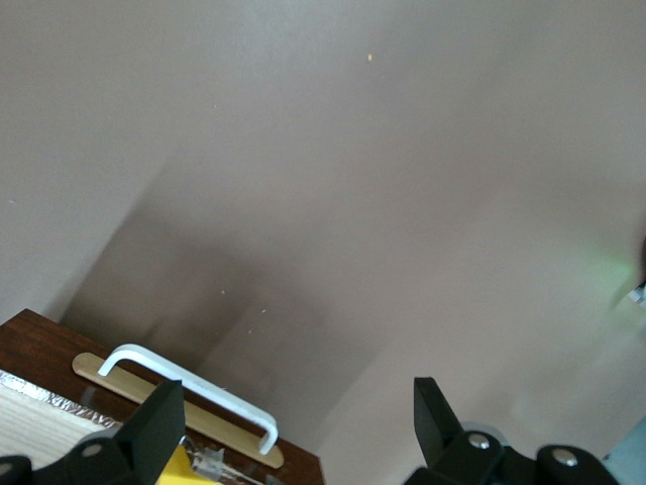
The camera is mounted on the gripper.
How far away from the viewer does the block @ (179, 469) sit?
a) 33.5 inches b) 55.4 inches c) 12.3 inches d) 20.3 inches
c)
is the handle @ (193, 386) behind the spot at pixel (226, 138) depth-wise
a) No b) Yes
a)
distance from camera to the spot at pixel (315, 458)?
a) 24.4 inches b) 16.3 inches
b)
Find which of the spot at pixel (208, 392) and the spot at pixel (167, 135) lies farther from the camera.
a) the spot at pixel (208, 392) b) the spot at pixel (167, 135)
b)
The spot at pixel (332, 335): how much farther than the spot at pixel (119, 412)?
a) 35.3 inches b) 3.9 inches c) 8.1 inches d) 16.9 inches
c)
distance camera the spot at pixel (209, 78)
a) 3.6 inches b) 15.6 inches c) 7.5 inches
b)
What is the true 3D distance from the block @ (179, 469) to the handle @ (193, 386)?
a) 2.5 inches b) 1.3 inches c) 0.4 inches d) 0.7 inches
a)
